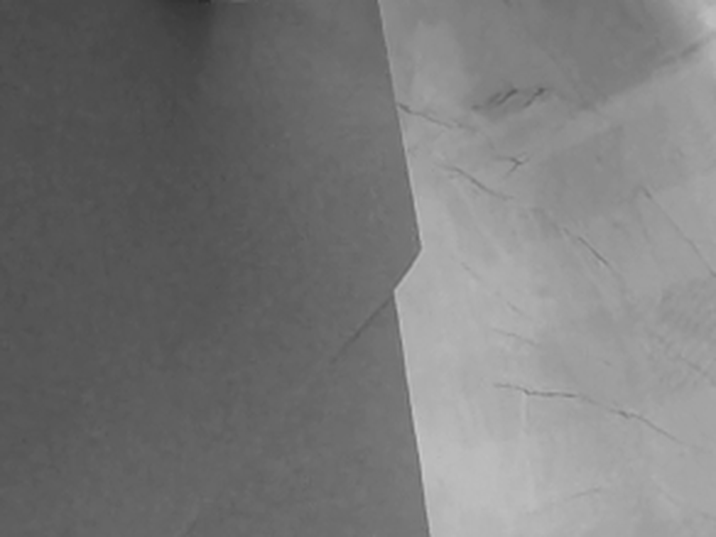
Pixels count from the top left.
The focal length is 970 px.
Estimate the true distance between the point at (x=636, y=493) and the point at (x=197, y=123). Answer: roughly 7.7 cm
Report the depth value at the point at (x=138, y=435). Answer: roughly 7.1 cm
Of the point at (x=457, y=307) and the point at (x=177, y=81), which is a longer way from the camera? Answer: the point at (x=457, y=307)
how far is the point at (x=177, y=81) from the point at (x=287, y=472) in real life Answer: roughly 3.6 cm
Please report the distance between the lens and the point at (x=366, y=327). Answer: roughly 9.6 cm
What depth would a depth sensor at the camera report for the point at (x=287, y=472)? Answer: roughly 8.2 cm
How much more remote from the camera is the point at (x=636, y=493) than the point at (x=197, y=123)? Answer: roughly 4.1 cm
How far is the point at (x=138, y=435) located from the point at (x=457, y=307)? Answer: roughly 4.8 cm
